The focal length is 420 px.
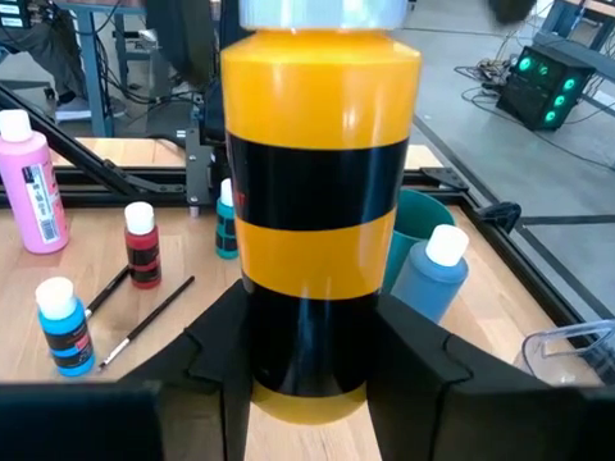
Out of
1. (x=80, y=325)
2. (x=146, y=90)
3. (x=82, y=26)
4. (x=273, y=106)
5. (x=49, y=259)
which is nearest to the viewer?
(x=273, y=106)

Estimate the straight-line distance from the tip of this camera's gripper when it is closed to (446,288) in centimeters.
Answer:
26.5

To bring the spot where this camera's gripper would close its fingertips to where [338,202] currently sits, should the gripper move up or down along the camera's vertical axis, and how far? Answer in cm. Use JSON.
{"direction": "up", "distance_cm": 2.2}

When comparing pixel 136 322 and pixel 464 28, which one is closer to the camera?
pixel 136 322

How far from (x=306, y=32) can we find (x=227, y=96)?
1.7cm

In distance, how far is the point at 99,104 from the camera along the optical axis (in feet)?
5.326

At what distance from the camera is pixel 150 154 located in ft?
2.123

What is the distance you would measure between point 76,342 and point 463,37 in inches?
223.60

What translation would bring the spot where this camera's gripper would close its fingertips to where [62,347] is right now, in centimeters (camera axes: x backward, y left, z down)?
(-21.8, 20.4, 8.0)

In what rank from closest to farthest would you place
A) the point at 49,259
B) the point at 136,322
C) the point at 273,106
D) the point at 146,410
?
the point at 146,410
the point at 273,106
the point at 136,322
the point at 49,259

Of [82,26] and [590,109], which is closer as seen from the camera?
[82,26]

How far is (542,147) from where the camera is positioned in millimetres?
3042

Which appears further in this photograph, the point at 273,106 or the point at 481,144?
the point at 481,144

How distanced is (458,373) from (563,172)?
317.6 centimetres

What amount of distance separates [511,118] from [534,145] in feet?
1.413

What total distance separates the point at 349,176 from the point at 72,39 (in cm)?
224.7

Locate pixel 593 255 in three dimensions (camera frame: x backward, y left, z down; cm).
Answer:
(-213.9, -137.4, 12.0)

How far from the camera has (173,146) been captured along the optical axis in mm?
677

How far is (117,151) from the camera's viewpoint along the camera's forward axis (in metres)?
0.639

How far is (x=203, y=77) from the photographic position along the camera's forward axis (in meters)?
0.074

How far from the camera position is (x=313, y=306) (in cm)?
8.0

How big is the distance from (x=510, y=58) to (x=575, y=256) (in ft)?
8.637

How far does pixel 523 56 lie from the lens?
3354mm

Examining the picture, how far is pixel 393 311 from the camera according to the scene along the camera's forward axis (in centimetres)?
8.7

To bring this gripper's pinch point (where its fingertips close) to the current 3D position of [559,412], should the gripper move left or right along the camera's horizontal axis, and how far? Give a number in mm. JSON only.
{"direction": "right", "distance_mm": 24}

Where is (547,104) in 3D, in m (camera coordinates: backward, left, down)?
(-3.154, -1.722, -0.913)

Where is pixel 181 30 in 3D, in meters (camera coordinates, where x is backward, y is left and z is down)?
(-0.068, 0.021, -0.034)
